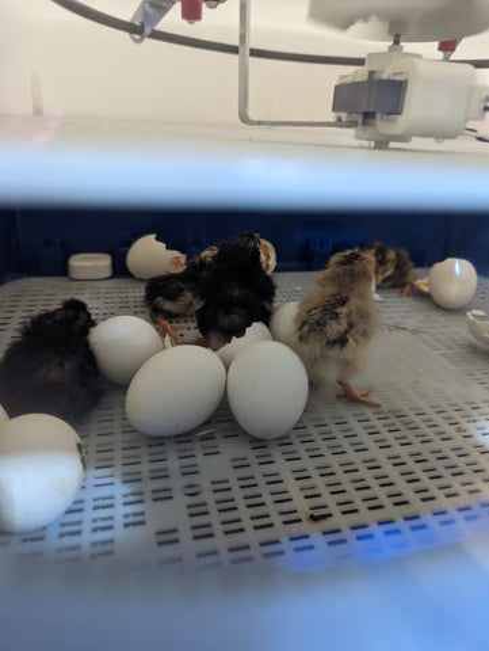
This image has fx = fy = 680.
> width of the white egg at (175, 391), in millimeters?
42 millimeters wide.
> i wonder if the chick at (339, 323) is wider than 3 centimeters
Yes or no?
yes
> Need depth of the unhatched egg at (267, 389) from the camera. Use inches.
13.6 inches.
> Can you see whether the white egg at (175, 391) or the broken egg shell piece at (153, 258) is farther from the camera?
The broken egg shell piece is the farther one.
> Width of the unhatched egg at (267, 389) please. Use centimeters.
Maybe 4.1 centimeters.
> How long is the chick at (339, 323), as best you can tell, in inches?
Around 3.2 inches long.
